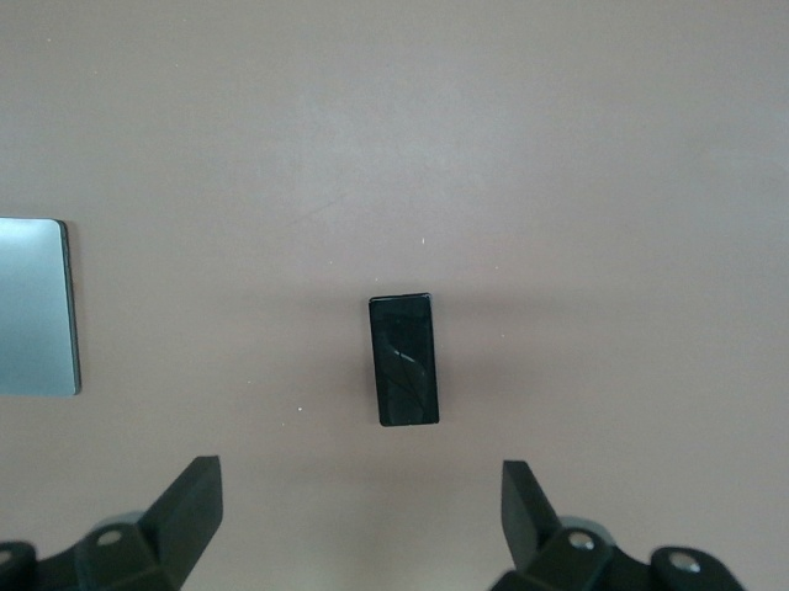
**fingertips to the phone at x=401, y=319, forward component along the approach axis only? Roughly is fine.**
38 centimeters

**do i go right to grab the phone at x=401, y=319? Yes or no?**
Yes

